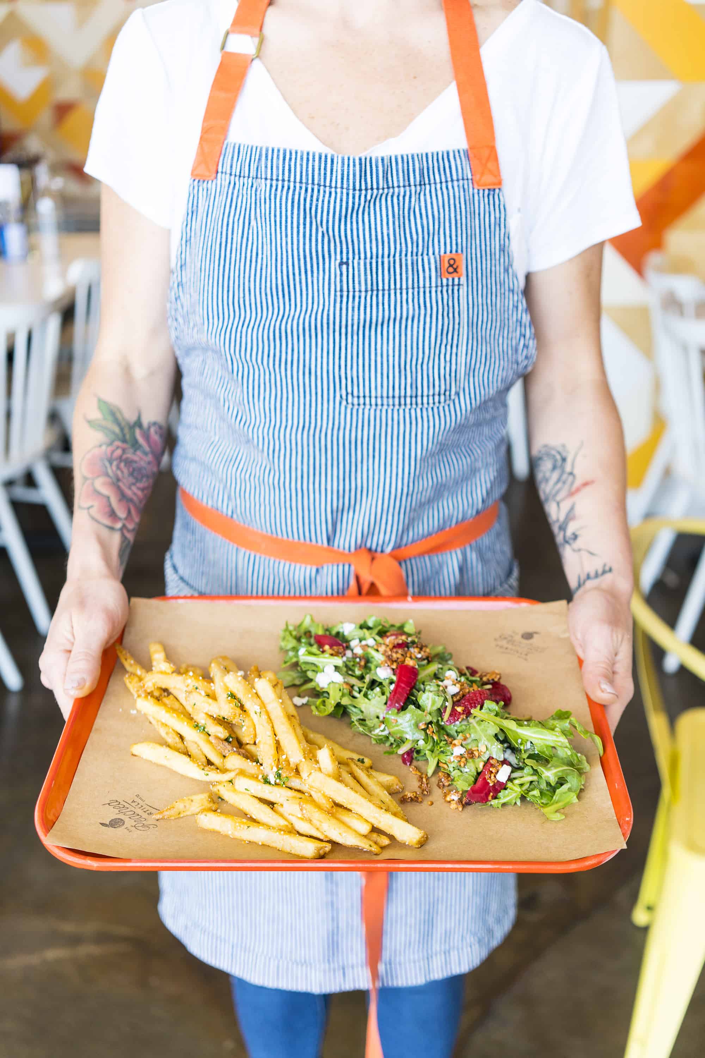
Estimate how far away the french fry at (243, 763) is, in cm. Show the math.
Edge pixels: (224, 759), (263, 771)
True size ≈ 4.3 cm
Size in the image = sqrt((263 - 224)^2 + (771 - 759)^2) = 41 px
Focal length ≈ 950 px
Distance from the camera = focal length * true size / size in the image = 950 * 4.3 / 41 = 99.6 cm
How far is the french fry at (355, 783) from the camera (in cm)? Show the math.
Edge pixels: (338, 766), (367, 797)
True size ≈ 4.3 cm
Size in the image = sqrt((367 - 338)^2 + (797 - 766)^2) = 42 px
Distance from the camera = focal length * true size / size in the image = 950 * 4.3 / 42 = 97.3 cm
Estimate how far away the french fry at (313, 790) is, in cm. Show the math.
Edge pixels: (289, 777), (334, 808)
True size ≈ 5.5 cm
Size in the image = sqrt((334 - 289)^2 + (808 - 777)^2) = 55 px
Distance from the camera = focal length * true size / size in the image = 950 * 5.5 / 55 = 95.0 cm
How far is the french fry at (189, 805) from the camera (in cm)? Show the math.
Edge pixels: (153, 815), (217, 800)
True size ≈ 6.4 cm
Size in the image = sqrt((217 - 153)^2 + (815 - 800)^2) = 66 px
Distance from the camera = focal length * true size / size in the image = 950 * 6.4 / 66 = 92.1 cm
